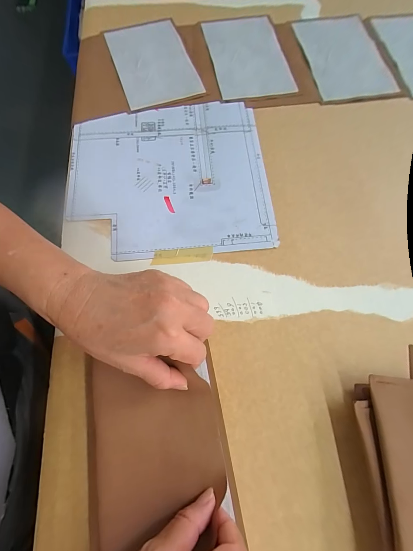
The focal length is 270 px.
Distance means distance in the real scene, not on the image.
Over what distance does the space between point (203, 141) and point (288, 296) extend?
0.761ft

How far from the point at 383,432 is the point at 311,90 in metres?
0.431

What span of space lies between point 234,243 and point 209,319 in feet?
0.374

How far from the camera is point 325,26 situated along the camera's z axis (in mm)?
455

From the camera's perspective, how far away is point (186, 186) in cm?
33.1

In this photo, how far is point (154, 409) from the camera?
0.768 feet

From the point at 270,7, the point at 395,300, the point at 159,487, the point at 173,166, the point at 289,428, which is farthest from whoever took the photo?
the point at 270,7

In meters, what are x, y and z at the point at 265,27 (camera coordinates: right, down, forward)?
(0.091, -0.387, 0.431)

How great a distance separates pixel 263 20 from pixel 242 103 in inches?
7.13

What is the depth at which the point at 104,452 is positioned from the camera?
0.212 meters

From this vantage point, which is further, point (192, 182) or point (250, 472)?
point (192, 182)

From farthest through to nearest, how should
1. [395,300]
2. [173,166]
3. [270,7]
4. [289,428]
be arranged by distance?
[270,7]
[173,166]
[395,300]
[289,428]

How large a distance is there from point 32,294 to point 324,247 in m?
0.295

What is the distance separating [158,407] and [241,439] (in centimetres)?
8.1

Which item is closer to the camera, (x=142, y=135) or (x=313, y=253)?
(x=313, y=253)

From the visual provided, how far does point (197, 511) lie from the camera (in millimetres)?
200

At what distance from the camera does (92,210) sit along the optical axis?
31.2cm

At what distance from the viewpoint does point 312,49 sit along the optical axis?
42.6cm

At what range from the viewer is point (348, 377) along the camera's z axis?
0.261m

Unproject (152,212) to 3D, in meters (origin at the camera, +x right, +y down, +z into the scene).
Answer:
(-0.066, -0.075, 0.316)

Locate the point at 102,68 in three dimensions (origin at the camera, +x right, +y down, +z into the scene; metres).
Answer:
(-0.161, -0.316, 0.405)

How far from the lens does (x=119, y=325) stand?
18.8 centimetres
